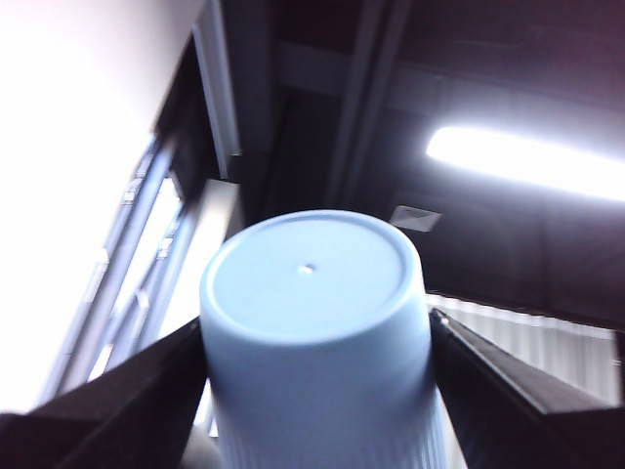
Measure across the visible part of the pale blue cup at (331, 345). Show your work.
True size ≈ 5.3 cm
Opposite edges: (209, 364), (430, 331)
Size in the image = √((430 - 209)² + (364 - 331)²) = 223 px
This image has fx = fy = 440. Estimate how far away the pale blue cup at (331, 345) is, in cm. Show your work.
Depth = focal length × true size / size in the image = 440 × 5.3 / 223 = 10.5 cm
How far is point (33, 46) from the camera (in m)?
0.982
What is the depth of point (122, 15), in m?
1.319
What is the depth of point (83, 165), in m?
1.319
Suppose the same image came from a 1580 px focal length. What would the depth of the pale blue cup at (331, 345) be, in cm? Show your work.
Depth = focal length × true size / size in the image = 1580 × 5.3 / 223 = 37.6 cm
